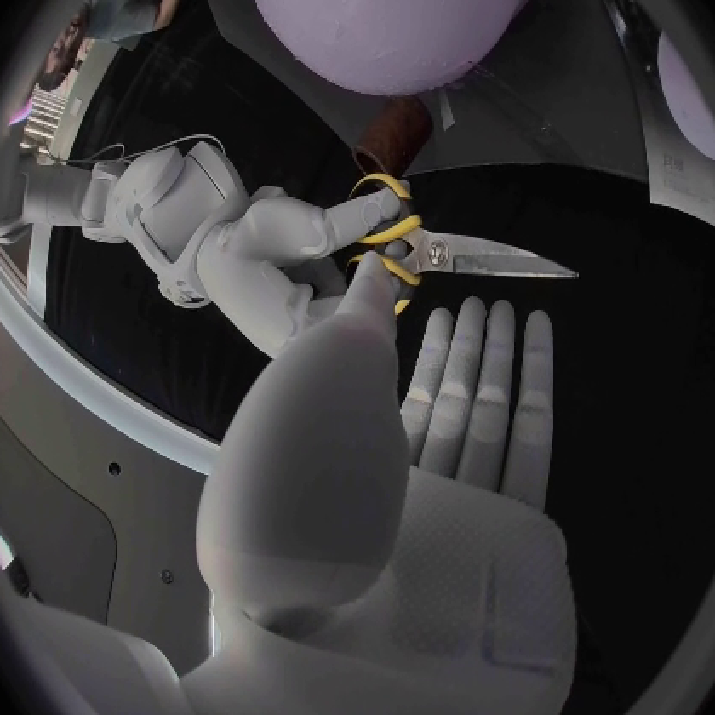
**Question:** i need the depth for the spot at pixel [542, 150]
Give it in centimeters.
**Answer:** 16 cm, roughly.

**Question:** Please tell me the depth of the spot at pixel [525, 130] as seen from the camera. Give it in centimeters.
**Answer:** It's about 16 cm away.

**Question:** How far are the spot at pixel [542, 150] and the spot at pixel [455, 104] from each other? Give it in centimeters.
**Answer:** About 12 cm, straight-line.

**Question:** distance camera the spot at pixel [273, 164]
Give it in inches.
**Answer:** 36 in, roughly.

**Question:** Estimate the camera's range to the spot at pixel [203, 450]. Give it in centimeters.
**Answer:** Approximately 131 cm.

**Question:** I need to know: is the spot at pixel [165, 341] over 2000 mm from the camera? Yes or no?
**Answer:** no

